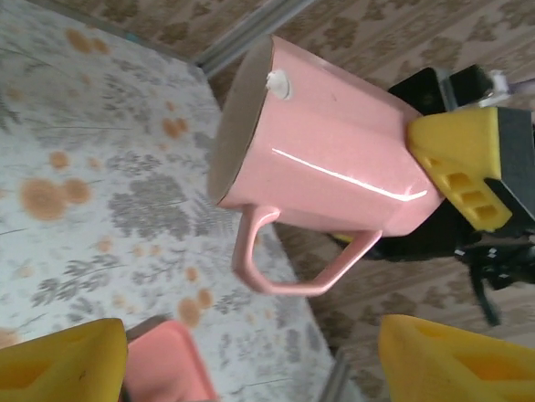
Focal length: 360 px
The separation between the fingertips and the pink mug near 310,155 measures 7.5 cm.
